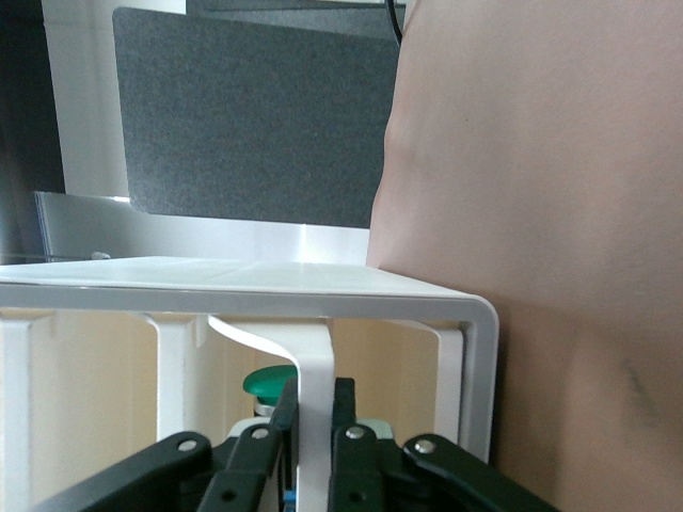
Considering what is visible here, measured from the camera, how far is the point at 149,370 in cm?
30.3

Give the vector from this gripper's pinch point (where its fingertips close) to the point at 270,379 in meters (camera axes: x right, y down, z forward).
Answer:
(-0.033, 0.007, 0.075)

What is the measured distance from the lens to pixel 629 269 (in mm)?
129

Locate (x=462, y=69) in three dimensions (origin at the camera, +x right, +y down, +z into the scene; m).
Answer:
(0.083, -0.135, 0.291)

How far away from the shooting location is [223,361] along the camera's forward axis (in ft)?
0.803

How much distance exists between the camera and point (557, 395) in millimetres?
161

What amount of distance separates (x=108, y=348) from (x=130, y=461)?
0.182 m

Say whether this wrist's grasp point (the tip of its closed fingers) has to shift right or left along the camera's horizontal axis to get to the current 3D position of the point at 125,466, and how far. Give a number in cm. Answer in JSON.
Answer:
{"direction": "left", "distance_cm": 4.4}

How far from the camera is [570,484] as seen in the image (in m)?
0.150

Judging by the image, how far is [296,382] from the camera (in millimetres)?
155

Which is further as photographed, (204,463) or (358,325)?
(358,325)

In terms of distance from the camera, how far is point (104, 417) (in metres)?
0.255

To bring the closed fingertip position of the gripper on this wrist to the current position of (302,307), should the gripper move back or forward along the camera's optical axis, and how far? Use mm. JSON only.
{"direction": "forward", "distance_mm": 21}

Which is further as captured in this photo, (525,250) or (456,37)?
(456,37)

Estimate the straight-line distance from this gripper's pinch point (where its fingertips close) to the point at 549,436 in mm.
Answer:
92

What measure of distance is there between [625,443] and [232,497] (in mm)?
118

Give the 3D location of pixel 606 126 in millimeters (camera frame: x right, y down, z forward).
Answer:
(92, -47, 144)

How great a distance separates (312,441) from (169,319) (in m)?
0.090

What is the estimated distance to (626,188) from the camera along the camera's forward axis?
0.133 metres

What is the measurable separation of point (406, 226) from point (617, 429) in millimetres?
303

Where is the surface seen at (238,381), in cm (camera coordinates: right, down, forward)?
(-7.2, 8.2, 28.1)

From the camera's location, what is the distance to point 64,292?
0.177 m

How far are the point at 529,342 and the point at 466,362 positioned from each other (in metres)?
0.034

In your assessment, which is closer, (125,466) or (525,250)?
(125,466)

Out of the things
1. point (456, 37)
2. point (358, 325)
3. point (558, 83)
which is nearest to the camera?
point (558, 83)

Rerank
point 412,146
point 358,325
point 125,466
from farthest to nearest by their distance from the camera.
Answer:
point 412,146 → point 358,325 → point 125,466

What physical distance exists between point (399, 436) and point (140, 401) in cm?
18.9
